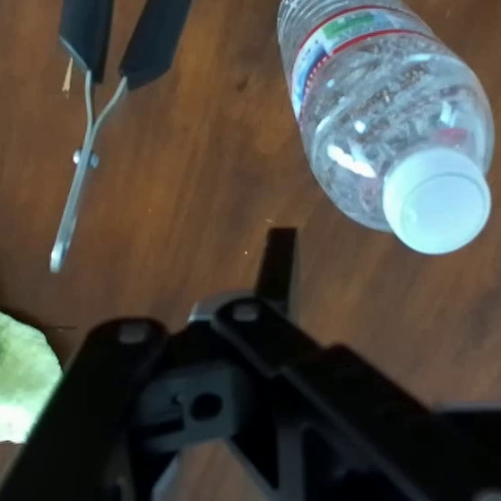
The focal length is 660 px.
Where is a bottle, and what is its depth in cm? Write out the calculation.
Pixel: (388, 96)
Endpoints: (300, 134), (477, 80)
Apparent size = sqrt((477 - 300)^2 + (134 - 80)^2) = 185 px
True size: about 5.9 cm
Depth = focal length * true size / apparent size = 660 * 5.9 / 185 = 21.0 cm
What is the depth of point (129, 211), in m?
0.380
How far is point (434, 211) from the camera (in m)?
0.176
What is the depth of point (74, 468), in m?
0.082
